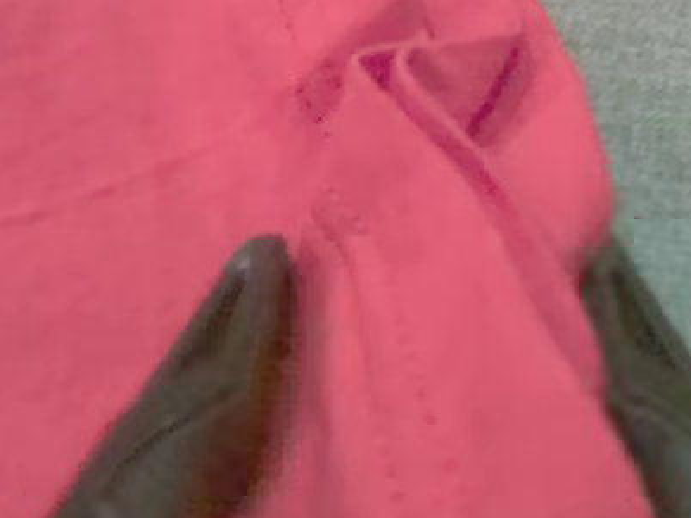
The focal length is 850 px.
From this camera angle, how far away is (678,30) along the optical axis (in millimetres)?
110

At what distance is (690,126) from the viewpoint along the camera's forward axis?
0.103m

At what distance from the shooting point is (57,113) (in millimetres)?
125

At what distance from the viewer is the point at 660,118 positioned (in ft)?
0.342
